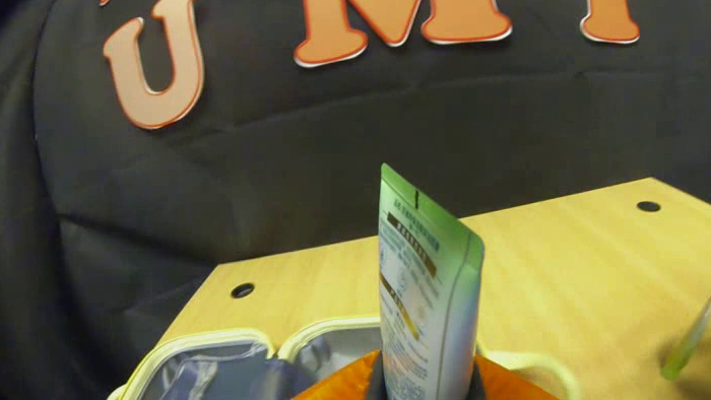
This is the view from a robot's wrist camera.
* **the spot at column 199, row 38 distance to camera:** 49 cm
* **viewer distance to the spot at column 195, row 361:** 37 cm
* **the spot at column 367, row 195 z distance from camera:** 65 cm
